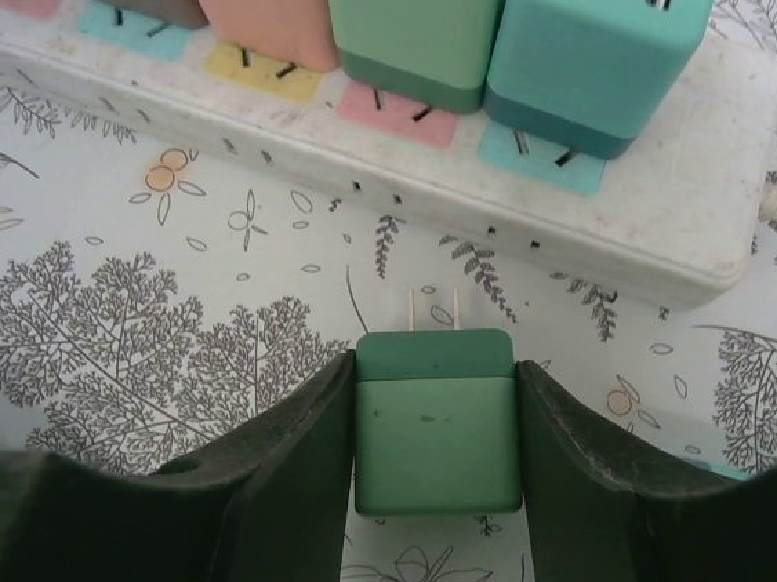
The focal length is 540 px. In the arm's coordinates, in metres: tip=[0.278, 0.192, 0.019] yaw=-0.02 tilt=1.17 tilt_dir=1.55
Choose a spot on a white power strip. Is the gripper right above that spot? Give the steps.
White power strip: pixel (649, 222)
Spot straight below the gripper: (438, 372)
Error right in the image ~ 0.056 m
Error up in the image ~ 0.037 m
Image right, in the arm's axes = (cos(yaw), sin(yaw)) = (cos(-0.02), sin(-0.02)) = (1.000, -0.020)
Image up, in the arm's axes = (-sin(yaw), cos(yaw)) = (0.020, 1.000)
Move = error right * image right + error up * image up = 0.056 * (1.000, -0.020) + 0.037 * (0.020, 1.000) = (0.057, 0.036) m
New position = tip + move = (0.278, 0.192) + (0.057, 0.036) = (0.335, 0.228) m
Distance to move = sqrt(0.057**2 + 0.036**2) = 0.067 m
Lined up (within 0.02 m)? 0.067 >= 0.02, so no
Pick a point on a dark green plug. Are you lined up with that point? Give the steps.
Dark green plug: pixel (438, 422)
Spot straight below the gripper: (438, 372)
Error right in the image ~ 0.000 m
Error up in the image ~ -0.015 m
Image right, in the arm's axes = (cos(yaw), sin(yaw)) = (cos(-0.02), sin(-0.02)) = (1.000, -0.020)
Image up, in the arm's axes = (-sin(yaw), cos(yaw)) = (0.020, 1.000)
Move = error right * image right + error up * image up = 0.000 * (1.000, -0.020) + (-0.015) * (0.020, 1.000) = (0.000, -0.015) m
New position = tip + move = (0.278, 0.192) + (0.000, -0.015) = (0.278, 0.177) m
Distance to move = sqrt(0.000**2 + (-0.015)**2) = 0.015 m
Lined up (within 0.02 m)? 0.015 < 0.02, so yes
